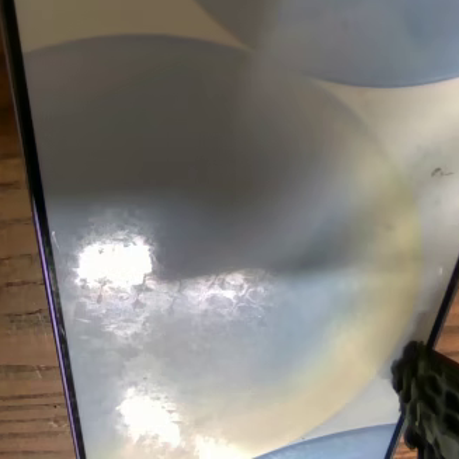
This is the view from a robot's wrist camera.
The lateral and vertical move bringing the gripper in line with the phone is 13 mm to the right and 57 mm up.
